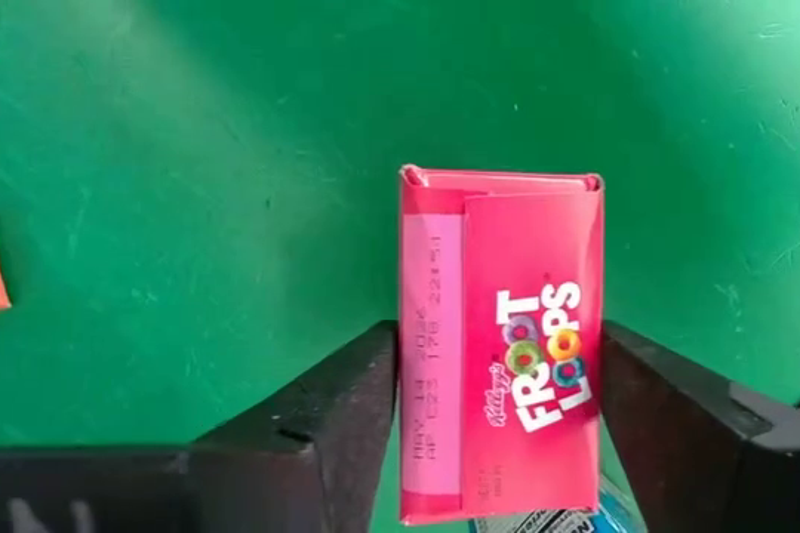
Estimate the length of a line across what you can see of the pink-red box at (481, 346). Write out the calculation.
Real size ≈ 4.0 cm
Endpoints: (402, 344), (598, 349)
Size in the image = √((598 - 402)² + (349 - 344)²) = 196 px
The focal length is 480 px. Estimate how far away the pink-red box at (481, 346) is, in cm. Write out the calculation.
Depth = focal length · real size / size in the image = 480 · 4.0 / 196 = 9.8 cm
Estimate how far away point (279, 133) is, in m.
0.210
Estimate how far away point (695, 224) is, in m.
0.230
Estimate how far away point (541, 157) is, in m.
0.221
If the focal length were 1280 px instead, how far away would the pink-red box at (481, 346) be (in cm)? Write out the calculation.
Depth = focal length · real size / size in the image = 1280 · 4.0 / 196 = 26.1 cm
